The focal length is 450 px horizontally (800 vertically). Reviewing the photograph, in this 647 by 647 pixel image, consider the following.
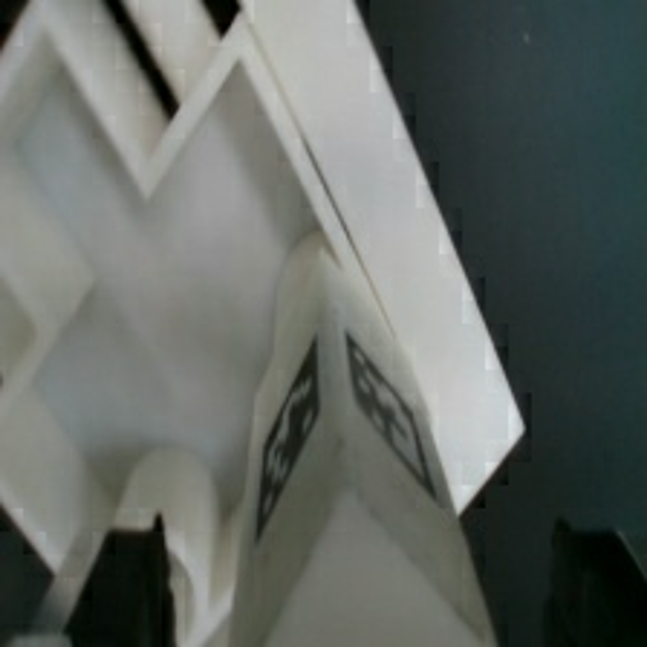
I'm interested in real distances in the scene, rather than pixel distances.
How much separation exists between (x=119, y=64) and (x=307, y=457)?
0.088m

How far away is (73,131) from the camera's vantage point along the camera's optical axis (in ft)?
0.446

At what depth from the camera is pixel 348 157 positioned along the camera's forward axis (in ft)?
0.373

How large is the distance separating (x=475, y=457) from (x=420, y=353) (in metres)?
0.026

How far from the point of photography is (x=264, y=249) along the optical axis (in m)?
0.147

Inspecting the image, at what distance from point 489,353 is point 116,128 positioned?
103mm

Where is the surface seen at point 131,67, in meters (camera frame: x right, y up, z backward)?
(-0.056, 0.040, -0.131)

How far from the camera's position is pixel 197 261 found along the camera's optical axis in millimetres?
146

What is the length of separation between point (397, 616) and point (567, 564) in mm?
33

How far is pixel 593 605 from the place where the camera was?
7.2 centimetres

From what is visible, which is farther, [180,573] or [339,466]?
[180,573]

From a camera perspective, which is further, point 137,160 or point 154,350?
point 154,350

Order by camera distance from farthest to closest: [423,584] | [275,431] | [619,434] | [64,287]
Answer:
1. [619,434]
2. [64,287]
3. [275,431]
4. [423,584]

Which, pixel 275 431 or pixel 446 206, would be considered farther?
pixel 446 206

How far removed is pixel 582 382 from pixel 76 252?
0.174 m

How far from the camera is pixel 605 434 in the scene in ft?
0.566

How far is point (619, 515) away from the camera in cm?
18.1

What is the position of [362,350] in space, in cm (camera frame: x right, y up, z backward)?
(0.8, -0.4, -10.0)

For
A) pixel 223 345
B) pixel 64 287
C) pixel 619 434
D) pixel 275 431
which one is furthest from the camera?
pixel 619 434

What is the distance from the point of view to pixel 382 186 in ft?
0.379

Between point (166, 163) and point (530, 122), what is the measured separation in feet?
0.362

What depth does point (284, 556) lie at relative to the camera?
72 mm

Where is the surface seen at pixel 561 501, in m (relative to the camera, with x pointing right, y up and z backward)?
(0.090, -0.040, -0.177)
